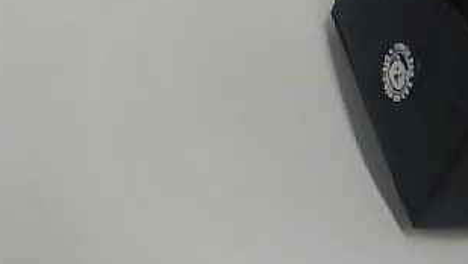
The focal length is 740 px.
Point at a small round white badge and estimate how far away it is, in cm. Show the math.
Pixel: (400, 61)
Opposite edges: (398, 43), (398, 102)
Apparent span = 102 − 43 = 59 px
Actual span ≈ 3.5 cm
Distance = focal length × actual span ÷ apparent span = 740 × 3.5 ÷ 59 = 43.9 cm
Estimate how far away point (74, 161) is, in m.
0.477
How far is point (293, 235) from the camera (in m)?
0.430
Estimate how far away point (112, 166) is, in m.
0.474
